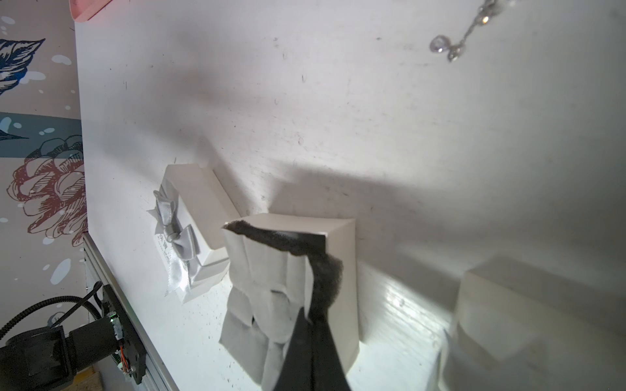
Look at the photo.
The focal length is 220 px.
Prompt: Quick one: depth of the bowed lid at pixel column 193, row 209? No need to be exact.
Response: 0.15m

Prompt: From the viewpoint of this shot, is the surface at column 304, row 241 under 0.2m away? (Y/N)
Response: Y

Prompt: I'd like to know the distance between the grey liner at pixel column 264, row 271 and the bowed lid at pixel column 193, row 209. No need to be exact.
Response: 0.08m

